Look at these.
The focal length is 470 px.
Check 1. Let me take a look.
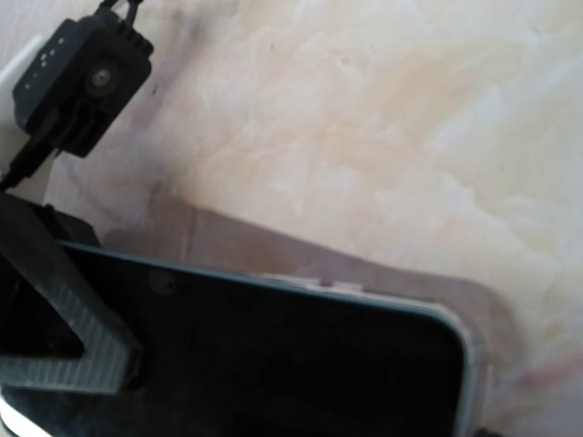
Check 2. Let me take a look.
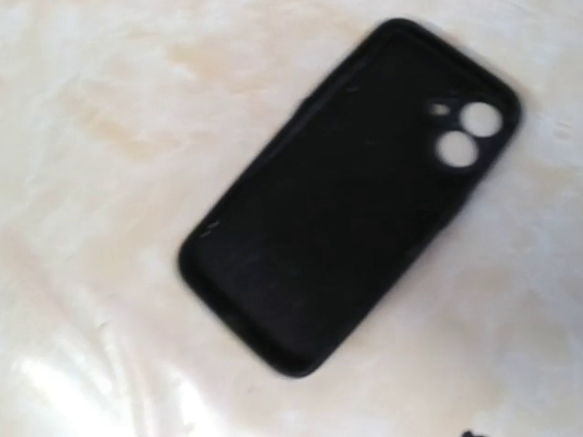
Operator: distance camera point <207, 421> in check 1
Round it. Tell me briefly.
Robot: Around 12 cm.
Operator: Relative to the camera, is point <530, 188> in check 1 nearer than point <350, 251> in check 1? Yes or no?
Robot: Yes
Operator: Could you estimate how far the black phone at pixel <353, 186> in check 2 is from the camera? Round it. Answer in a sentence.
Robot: The depth is 19 cm.
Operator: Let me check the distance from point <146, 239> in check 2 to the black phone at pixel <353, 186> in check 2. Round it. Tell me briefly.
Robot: Somewhere around 9 cm.
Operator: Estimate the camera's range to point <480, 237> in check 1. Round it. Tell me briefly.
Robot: Around 11 cm.
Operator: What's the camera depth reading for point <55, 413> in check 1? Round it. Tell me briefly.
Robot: Approximately 13 cm.
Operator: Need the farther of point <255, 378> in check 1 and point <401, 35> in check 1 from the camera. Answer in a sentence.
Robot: My answer is point <401, 35> in check 1.
